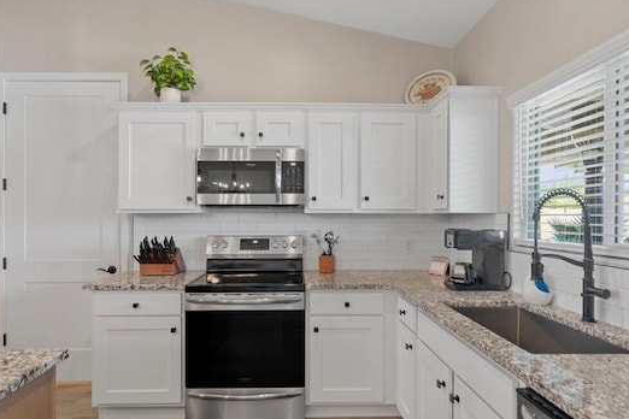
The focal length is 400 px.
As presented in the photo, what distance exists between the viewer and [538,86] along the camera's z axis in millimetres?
2091

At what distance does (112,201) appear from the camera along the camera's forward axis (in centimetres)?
314

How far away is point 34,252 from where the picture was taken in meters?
3.10

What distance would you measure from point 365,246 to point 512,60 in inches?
64.3

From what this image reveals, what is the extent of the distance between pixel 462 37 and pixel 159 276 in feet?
9.45

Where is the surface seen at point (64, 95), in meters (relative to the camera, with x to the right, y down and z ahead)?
(-2.00, -0.91, 3.13)

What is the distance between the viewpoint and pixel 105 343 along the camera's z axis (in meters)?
2.48

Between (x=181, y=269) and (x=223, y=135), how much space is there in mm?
1068

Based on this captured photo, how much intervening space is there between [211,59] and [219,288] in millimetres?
1871

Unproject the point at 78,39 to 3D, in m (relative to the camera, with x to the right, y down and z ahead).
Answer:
(-1.89, -1.37, 3.15)

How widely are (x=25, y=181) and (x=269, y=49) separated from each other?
7.24ft

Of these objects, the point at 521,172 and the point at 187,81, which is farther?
the point at 187,81

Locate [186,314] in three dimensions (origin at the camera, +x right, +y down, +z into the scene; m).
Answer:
(-0.81, 0.67, 2.48)

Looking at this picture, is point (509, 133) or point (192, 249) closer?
point (509, 133)

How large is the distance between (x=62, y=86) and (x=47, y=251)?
1323 millimetres

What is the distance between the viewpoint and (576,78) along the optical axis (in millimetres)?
1861

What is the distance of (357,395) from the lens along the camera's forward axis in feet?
8.41

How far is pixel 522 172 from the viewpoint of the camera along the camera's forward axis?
91.9 inches

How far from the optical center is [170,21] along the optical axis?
3.19 meters

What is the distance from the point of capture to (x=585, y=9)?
5.90 ft

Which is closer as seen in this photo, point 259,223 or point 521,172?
point 521,172
